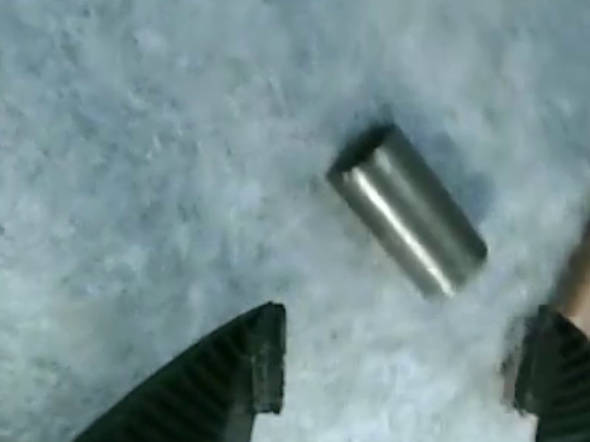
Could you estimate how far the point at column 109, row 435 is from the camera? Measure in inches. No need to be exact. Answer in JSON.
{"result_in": 4}
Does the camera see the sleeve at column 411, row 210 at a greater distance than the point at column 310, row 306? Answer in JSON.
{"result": false}
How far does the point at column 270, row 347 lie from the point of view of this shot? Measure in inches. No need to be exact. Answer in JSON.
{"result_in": 4}
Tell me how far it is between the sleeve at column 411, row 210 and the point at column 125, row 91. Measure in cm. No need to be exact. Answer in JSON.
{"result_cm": 6}
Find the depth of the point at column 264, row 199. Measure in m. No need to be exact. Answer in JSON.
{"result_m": 0.15}
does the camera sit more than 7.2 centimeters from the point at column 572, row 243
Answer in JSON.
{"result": true}
